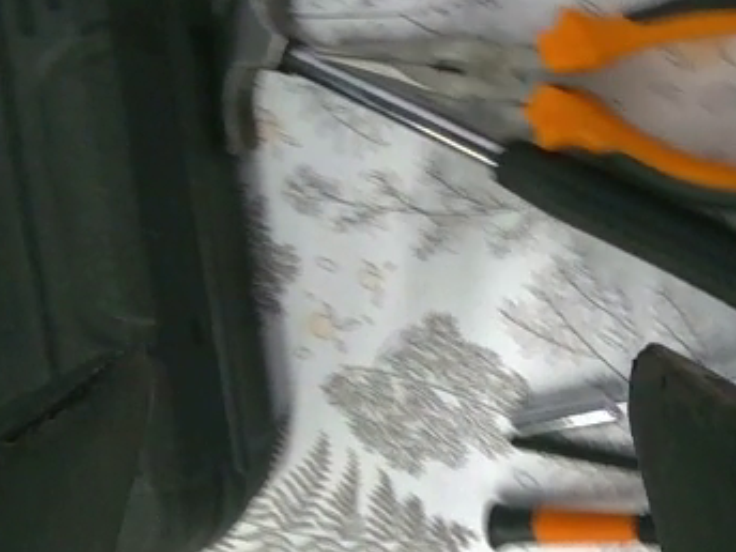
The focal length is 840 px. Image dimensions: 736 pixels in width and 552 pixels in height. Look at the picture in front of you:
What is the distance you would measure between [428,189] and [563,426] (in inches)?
3.46

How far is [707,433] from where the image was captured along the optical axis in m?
0.111

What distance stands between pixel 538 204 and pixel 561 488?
94 millimetres

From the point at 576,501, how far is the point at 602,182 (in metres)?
0.105

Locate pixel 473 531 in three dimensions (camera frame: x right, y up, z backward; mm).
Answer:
(36, -87, -287)

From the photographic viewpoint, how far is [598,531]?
9.97 inches

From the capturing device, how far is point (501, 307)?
26.9 cm

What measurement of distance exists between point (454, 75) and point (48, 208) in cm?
13.2

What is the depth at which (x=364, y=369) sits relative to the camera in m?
0.295

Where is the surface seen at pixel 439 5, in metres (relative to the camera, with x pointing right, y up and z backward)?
(0.023, 0.085, -0.262)

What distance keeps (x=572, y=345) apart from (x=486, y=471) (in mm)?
54

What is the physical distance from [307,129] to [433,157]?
1.88 inches

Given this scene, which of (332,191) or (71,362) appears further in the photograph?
(332,191)

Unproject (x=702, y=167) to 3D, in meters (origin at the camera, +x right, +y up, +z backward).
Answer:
(0.090, 0.029, -0.221)

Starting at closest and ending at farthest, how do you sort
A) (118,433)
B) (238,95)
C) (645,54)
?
(118,433) < (645,54) < (238,95)

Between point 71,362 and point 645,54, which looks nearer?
point 645,54

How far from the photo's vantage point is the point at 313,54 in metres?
0.277

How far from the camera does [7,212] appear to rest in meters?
0.265

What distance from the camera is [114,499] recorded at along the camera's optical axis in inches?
5.24

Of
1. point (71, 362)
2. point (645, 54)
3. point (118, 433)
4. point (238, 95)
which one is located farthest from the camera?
point (238, 95)

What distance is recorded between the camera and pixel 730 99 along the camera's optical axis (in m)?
0.230

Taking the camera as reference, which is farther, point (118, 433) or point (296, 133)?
point (296, 133)

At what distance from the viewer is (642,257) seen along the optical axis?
23.7 cm
